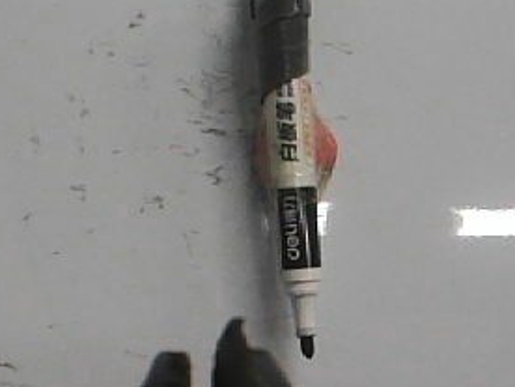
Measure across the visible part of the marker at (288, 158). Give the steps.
Real size ≈ 2.8 cm
Edges: (256, 160), (334, 156)
Size in pixels = √((334 - 256)² + (160 - 156)²) = 78 px
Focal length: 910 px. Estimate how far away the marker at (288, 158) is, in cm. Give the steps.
Distance = focal length · real size / size in pixels = 910 · 2.8 / 78 = 32.7 cm
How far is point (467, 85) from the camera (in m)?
0.341
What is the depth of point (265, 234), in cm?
33.4
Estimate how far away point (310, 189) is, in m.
0.311
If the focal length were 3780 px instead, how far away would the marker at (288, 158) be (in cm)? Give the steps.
Distance = focal length · real size / size in pixels = 3780 · 2.8 / 78 = 135.7 cm
